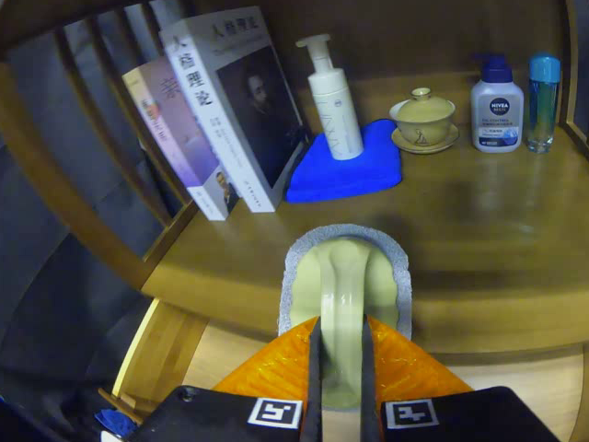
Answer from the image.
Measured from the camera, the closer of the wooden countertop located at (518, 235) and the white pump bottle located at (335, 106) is the wooden countertop.
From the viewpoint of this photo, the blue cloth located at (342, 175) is 343mm away.
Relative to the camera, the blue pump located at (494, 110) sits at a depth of 262mm.
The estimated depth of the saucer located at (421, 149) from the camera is 338mm.
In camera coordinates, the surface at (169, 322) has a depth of 354mm.
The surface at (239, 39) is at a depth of 285mm.
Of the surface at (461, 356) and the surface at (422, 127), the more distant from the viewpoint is the surface at (422, 127).
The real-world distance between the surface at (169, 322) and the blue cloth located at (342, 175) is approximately 310mm.
